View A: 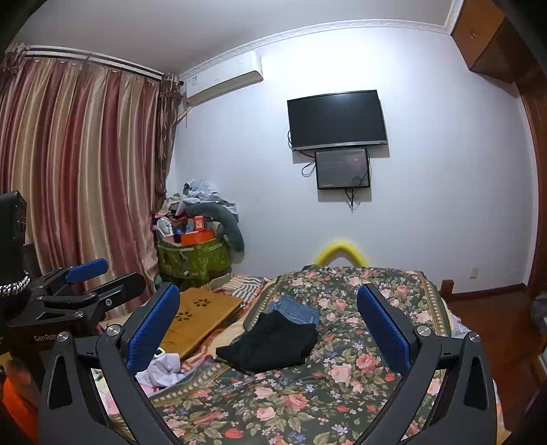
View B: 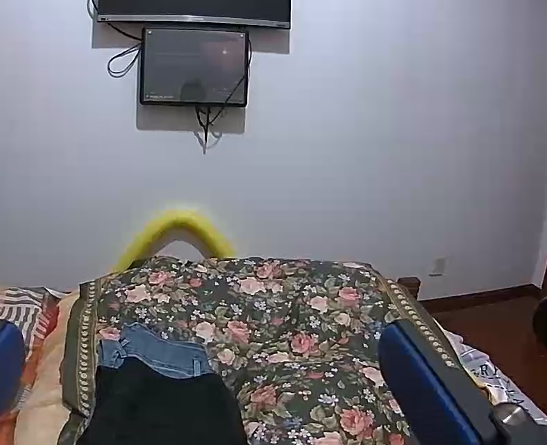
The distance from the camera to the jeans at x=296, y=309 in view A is 0.738m.
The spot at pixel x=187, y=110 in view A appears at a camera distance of 1.976m.
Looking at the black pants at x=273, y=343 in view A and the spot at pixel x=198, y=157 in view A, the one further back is the spot at pixel x=198, y=157 in view A.
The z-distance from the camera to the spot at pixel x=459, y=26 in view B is 1.765m.
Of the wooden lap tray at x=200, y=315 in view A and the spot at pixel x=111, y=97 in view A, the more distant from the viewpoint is the spot at pixel x=111, y=97 in view A.
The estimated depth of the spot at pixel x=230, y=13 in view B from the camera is 1.438m.
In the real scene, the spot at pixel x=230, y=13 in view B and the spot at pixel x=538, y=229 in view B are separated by 2.125m, point to point.
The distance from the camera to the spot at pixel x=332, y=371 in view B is 0.653m.
